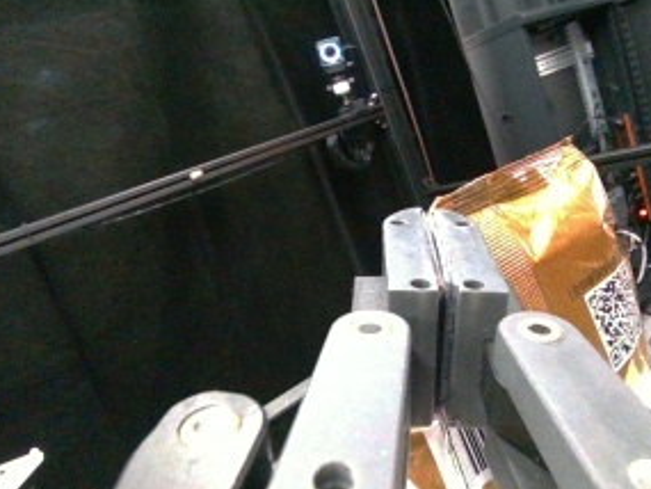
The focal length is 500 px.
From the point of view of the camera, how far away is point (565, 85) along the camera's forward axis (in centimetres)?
183.6

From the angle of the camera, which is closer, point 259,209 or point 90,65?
point 90,65

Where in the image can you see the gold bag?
[556,234]

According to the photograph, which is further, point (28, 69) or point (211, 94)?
point (211, 94)

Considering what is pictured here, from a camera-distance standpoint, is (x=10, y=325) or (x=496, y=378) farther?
(x=10, y=325)

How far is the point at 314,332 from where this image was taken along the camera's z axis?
4.769ft

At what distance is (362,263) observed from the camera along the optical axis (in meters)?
1.55

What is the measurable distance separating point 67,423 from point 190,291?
1.221ft

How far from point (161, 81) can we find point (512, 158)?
1.04m

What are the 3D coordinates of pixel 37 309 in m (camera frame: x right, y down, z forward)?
(-0.592, 0.135, 1.101)

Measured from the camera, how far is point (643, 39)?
1.55 m

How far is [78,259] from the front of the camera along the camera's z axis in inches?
45.02

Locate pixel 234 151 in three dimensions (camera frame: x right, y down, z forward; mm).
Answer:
(-236, -244, 1337)

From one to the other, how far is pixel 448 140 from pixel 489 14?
946mm

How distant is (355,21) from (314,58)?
16.0 cm

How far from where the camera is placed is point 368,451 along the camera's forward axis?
0.172 feet

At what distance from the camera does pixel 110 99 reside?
1.18 m

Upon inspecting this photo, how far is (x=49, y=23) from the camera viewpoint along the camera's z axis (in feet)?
3.70
